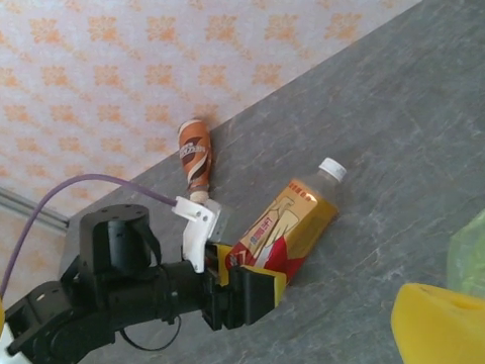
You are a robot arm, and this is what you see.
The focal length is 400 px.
Q: What direction, left or right, puts the gripper in line with the white cap near column 338, row 173?
A: Right!
Q: Distance the end effector must still advance to draw even with the white cap near column 338, row 173? Round it.
A: 36 cm forward.
